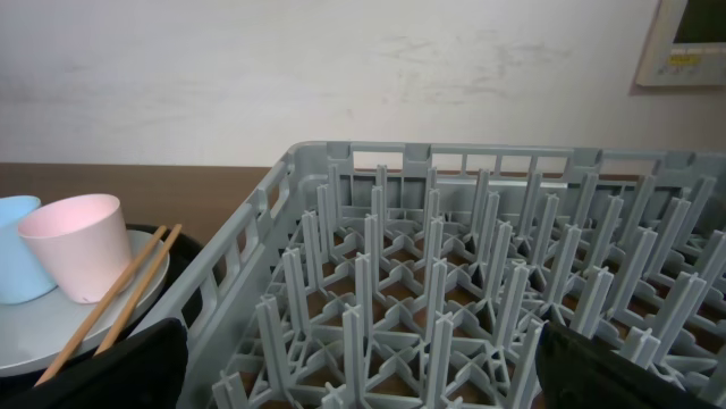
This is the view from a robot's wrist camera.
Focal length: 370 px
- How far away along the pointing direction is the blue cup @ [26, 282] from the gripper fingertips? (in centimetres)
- 20.5 cm.
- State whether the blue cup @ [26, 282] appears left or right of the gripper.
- Left.
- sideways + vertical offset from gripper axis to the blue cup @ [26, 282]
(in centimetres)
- 31.2 cm to the left / 13.7 cm down.
